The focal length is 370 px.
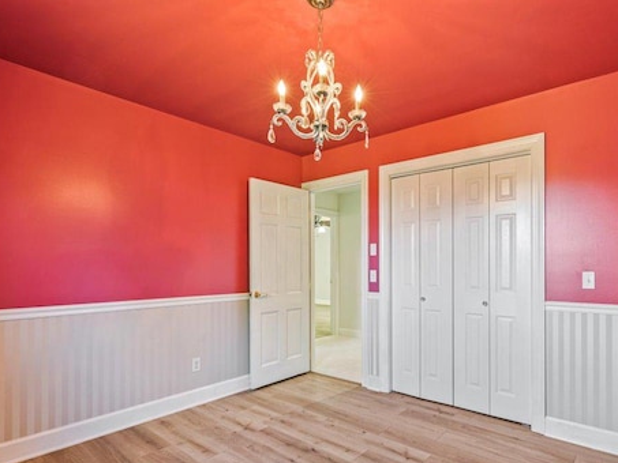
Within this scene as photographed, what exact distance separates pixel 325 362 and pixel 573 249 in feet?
10.3

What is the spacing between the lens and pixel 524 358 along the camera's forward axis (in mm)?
2636

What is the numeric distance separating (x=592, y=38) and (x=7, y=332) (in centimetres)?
402

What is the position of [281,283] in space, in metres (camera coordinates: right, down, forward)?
(-0.27, 0.57, 4.03)

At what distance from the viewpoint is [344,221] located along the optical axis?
652cm

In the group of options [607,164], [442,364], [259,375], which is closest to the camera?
[607,164]

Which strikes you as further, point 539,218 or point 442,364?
point 442,364

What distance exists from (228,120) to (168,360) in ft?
7.15

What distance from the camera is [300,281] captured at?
13.9 feet

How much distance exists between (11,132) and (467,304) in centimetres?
352

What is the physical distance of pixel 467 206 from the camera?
306cm

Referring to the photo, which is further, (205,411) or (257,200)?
(257,200)

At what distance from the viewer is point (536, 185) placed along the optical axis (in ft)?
8.62

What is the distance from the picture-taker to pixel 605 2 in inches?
67.5

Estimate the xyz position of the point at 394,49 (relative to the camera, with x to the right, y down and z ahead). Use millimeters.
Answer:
(536, -1103, 2258)

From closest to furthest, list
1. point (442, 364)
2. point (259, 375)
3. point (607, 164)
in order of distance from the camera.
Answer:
point (607, 164) → point (442, 364) → point (259, 375)

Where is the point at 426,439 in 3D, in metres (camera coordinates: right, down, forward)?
(0.85, 1.51, 2.53)

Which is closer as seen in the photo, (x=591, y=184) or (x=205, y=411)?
(x=591, y=184)

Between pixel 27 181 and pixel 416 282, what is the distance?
3.05 m

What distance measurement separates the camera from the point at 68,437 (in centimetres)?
278

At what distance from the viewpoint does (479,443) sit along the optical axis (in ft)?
7.93

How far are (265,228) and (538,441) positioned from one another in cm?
299

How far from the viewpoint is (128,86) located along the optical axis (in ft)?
9.72
